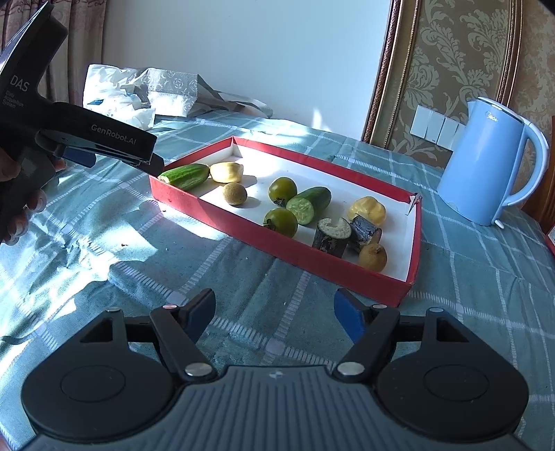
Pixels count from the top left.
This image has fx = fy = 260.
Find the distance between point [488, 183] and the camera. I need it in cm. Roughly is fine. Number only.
35
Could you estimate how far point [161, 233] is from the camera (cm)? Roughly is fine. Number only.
26
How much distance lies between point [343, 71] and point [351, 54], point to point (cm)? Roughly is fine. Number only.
6
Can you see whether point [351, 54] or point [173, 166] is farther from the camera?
point [351, 54]
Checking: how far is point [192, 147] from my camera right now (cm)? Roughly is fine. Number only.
45
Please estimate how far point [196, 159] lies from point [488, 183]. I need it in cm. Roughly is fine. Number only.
51
